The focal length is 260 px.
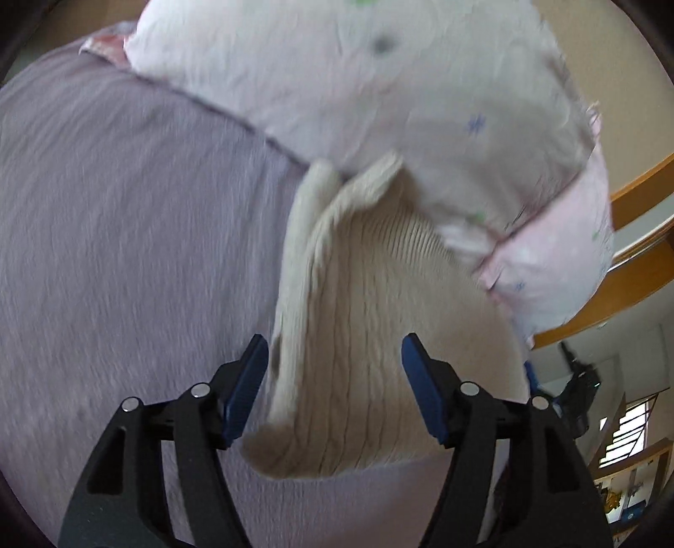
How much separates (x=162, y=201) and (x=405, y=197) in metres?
0.199

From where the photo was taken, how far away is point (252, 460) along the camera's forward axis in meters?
0.086

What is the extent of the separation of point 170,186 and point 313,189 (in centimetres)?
10.1

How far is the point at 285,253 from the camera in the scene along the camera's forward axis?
0.156 m

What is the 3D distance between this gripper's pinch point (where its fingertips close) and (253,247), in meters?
0.072

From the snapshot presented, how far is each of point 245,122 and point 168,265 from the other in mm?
137

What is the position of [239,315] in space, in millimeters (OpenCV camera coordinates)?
(-48, 20, 123)

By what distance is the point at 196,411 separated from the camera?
0.197 ft

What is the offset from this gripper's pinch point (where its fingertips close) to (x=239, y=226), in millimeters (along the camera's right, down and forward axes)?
(-56, -64, 12)

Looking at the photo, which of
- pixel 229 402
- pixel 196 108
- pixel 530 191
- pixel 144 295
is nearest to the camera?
pixel 229 402

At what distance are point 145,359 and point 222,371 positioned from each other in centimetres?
4.0

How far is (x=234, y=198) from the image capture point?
0.143 metres

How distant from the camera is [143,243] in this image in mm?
99

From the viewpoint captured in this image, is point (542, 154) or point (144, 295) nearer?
point (144, 295)

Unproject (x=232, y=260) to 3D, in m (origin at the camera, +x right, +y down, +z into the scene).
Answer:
(-0.055, -0.008, 0.131)

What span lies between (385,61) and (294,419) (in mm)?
216

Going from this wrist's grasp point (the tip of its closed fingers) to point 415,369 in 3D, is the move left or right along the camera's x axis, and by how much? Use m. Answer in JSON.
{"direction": "right", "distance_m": 0.032}

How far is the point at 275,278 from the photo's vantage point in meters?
0.149

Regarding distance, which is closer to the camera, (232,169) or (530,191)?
(232,169)

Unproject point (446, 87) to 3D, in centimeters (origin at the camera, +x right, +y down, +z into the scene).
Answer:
(8.2, -14.0, 14.2)

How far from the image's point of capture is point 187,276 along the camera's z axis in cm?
11.1

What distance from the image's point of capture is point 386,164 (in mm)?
192

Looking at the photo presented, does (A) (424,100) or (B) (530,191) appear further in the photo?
(B) (530,191)

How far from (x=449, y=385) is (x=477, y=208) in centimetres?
23.2

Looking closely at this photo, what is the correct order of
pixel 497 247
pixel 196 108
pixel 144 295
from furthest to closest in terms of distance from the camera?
pixel 497 247
pixel 196 108
pixel 144 295

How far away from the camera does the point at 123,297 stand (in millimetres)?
86

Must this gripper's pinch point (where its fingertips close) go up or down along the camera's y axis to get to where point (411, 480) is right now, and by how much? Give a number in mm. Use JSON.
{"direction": "down", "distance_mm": 125}
